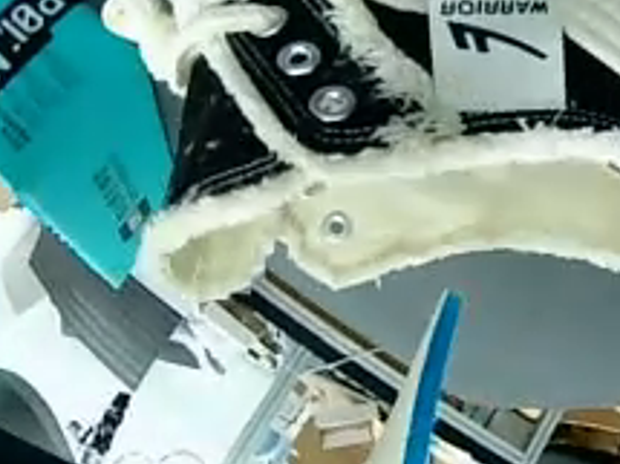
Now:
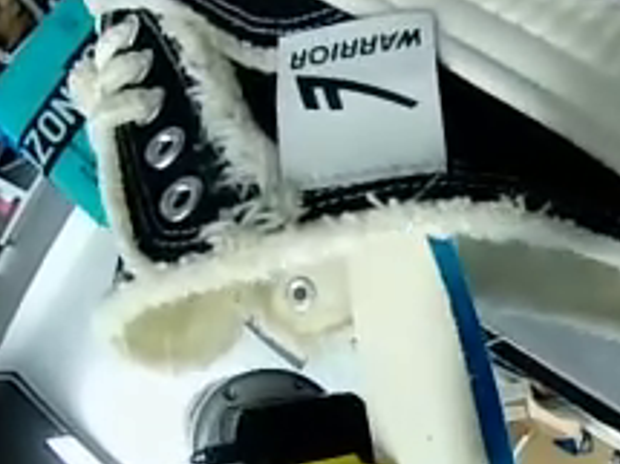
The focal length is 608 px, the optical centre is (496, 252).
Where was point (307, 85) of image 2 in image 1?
[457, 29]
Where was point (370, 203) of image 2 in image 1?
[519, 126]
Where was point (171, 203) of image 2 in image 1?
[322, 106]
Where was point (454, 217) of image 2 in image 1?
[581, 142]
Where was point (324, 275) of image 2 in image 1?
[366, 212]
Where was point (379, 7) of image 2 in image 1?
out of view
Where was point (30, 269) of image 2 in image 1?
out of view
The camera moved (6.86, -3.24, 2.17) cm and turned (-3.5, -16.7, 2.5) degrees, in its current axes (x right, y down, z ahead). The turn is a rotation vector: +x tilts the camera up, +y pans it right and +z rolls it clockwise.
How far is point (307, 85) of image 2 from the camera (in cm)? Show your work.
Match in image 1: (457, 29)
Lens distortion: too large to triangulate
Depth by eye ≈ 11.9 cm
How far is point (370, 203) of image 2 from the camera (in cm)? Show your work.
Match in image 1: (519, 126)
Lens distortion: small
Corrected for the turn = (519, 126) rotated by (3.5, 16.7, -2.5) degrees = (699, 73)
Parallax in x = 699 - 370 = 329 px
Pixels from centre = 699 - 496 = 203 px
Depth = (focal length · move right - pixels from centre · move ahead) / parallax = (608 · 6.86 - 203 · 2.17) / 329 = (4170.88 - 440.51) / 329 = 3730.37 / 329 = 11.3 cm
